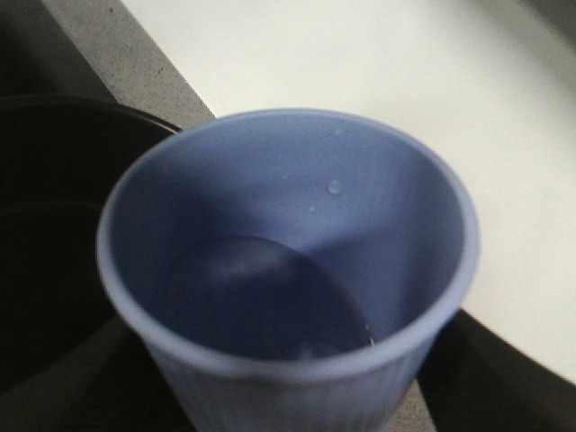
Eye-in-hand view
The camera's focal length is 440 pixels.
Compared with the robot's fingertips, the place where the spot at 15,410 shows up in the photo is lower.
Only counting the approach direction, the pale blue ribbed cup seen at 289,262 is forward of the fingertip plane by 3.1 cm.
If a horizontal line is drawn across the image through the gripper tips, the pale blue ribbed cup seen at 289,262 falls above it.
